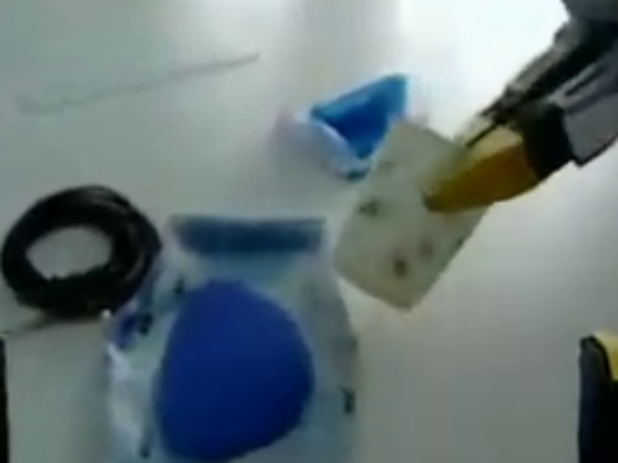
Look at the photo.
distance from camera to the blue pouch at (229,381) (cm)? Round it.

approx. 25 cm

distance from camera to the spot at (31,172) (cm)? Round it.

approx. 37 cm

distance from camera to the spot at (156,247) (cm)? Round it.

approx. 32 cm

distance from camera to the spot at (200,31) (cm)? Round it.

approx. 67 cm

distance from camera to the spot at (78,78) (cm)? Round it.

approx. 51 cm

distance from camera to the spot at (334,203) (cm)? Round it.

approx. 39 cm

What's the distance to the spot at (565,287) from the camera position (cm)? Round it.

approx. 33 cm

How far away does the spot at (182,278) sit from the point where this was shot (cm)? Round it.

approx. 29 cm

